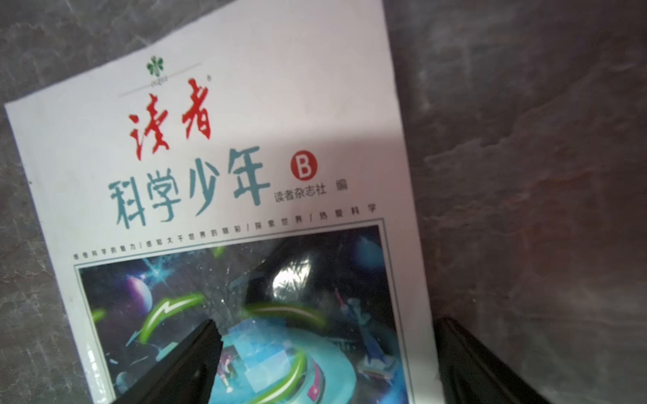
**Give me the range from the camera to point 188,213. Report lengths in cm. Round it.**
It's about 11 cm away.

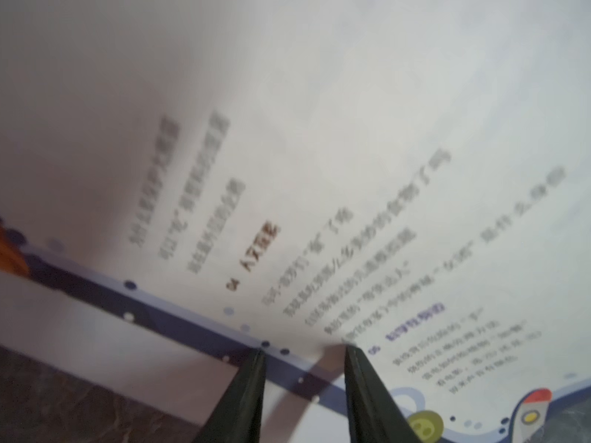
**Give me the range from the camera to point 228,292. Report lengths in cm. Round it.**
It's about 8 cm away.

